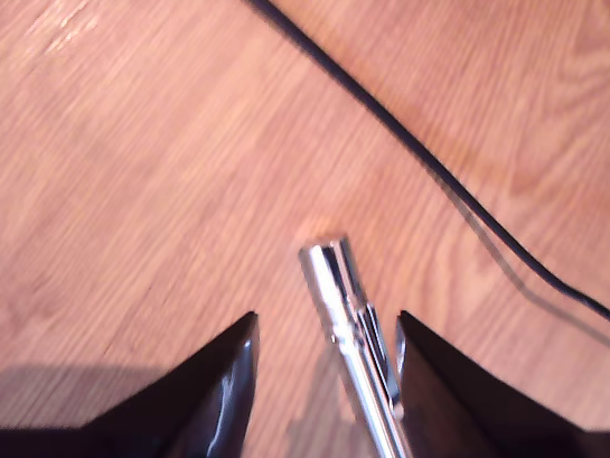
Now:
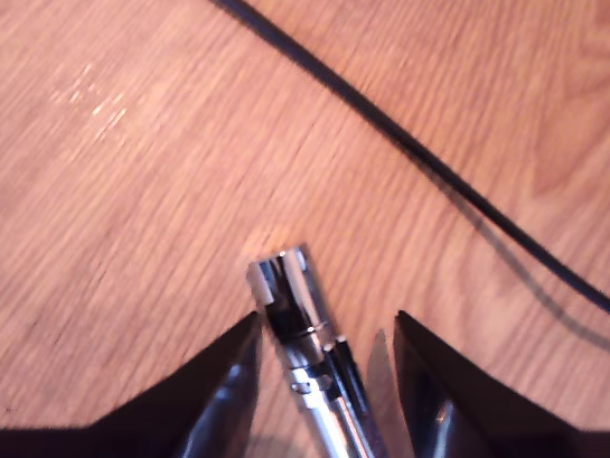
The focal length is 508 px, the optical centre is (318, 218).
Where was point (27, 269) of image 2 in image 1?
[144, 247]
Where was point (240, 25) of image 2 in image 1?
[300, 53]
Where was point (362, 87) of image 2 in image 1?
[389, 107]
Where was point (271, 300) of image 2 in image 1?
[317, 275]
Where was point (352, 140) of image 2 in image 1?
[379, 149]
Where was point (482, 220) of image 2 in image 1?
[471, 214]
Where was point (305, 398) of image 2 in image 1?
[339, 346]
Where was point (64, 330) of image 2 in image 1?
[170, 293]
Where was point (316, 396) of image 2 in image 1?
[348, 345]
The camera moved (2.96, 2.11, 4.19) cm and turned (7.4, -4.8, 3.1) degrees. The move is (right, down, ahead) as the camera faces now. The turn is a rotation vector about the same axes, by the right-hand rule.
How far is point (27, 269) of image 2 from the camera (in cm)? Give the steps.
Same point in image 1: (144, 247)
Lens distortion: small
With the camera's turn undone = (144, 247) rotated by (-7.4, 4.8, -3.1) degrees = (191, 320)
Shift in x = 191 - 27 = 164 px
Pixels from centre = 191 - 318 = -127 px
Depth = (focal length * move right - pixels from centre * move ahead) / shift = (508 * 2.96 - (-127) * 4.19) / 164 = (1503.68 - (-532.13)) / 164 = 2035.81 / 164 = 12.4 cm
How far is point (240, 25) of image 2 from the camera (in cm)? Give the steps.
Same point in image 1: (300, 53)
Lens distortion: small
With the camera's turn undone = (300, 53) rotated by (-7.4, 4.8, -3.1) degrees = (336, 123)
Shift in y = 123 - 25 = 98 px
Pixels from centre = 123 - 218 = -95 px
Depth = (focal length * move down - pixels from centre * move ahead) / shift = (508 * 2.11 - (-95) * 4.19) / 98 = (1071.88 - (-398.05)) / 98 = 1469.93 / 98 = 15.0 cm
